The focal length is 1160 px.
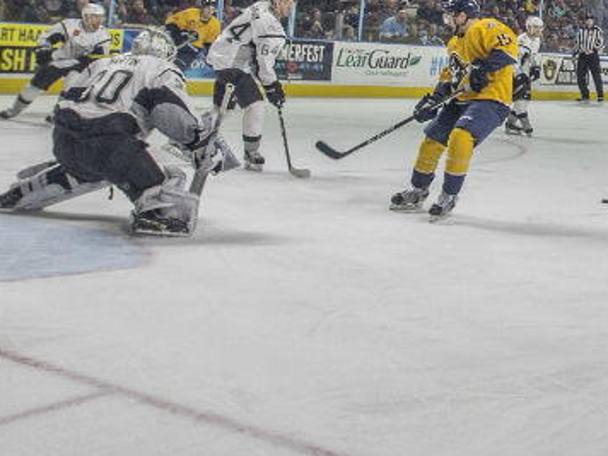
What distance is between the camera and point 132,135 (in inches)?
218

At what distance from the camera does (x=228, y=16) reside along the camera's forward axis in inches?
623

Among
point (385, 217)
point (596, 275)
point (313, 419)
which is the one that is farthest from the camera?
point (385, 217)

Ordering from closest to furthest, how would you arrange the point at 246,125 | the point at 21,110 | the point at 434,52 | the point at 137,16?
1. the point at 246,125
2. the point at 21,110
3. the point at 137,16
4. the point at 434,52

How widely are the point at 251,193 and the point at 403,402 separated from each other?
4177 millimetres

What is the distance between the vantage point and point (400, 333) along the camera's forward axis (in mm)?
4026

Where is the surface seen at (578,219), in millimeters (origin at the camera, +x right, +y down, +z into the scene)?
(1643, -55, 7065)

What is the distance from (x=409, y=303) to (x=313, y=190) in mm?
3241

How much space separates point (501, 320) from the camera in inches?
171

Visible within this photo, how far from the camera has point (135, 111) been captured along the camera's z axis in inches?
218

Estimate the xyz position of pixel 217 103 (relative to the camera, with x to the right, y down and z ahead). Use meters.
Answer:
(-0.71, -1.03, 9.46)

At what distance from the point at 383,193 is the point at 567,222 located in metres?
1.33

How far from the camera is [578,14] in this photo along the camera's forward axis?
66.1 feet

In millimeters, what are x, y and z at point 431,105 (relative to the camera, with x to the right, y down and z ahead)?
(762, -739, 6961)

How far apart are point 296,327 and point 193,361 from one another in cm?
61

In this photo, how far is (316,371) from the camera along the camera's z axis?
352 cm

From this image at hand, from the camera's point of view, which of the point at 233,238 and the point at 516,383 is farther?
the point at 233,238

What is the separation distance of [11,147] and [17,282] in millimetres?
4888

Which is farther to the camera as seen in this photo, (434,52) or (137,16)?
(434,52)

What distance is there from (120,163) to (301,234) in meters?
1.06

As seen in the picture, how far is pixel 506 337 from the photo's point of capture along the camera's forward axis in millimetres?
4078

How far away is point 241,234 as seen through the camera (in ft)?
19.1

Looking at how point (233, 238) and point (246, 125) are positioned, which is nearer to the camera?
point (233, 238)
